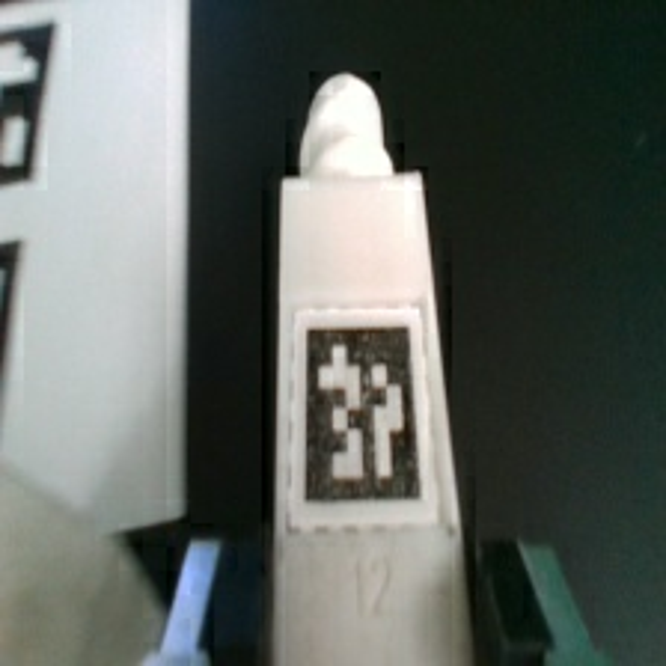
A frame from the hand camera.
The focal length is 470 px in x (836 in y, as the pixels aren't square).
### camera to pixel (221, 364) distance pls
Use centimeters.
About 12.9 centimeters.

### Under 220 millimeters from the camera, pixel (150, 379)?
Yes.

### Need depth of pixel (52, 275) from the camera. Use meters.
About 0.138 meters.

